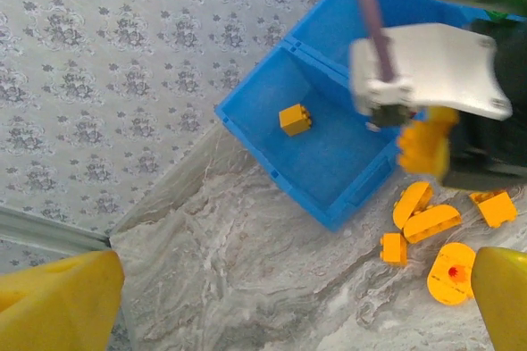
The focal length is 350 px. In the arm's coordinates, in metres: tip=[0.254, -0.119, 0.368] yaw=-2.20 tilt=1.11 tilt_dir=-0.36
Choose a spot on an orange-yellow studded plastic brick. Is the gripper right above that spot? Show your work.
Orange-yellow studded plastic brick: pixel (424, 146)
Going straight down, the gripper lands at: (460, 346)
Gap right in the image ≈ 0.028 m (measured in the arm's xy plane; from this camera angle, the point appears left of the landing spot)
Gap up in the image ≈ 0.107 m
Image right, in the arm's axes = (cos(yaw), sin(yaw)) = (cos(-2.20), sin(-2.20)) = (-0.589, -0.808)
Image up, in the arm's axes = (-sin(yaw), cos(yaw)) = (0.808, -0.589)
Move = gap right * image right + gap up * image up = 0.028 * (-0.589, -0.808) + 0.107 * (0.808, -0.589) = (0.070, -0.086) m
Goal = tip + move = (0.254, -0.119) + (0.070, -0.086) = (0.324, -0.205) m
Length of the move = sqrt(0.070^2 + (-0.086)^2) = 0.111 m
Lined up (within 0.02 m)? 0.111 >= 0.02, so no
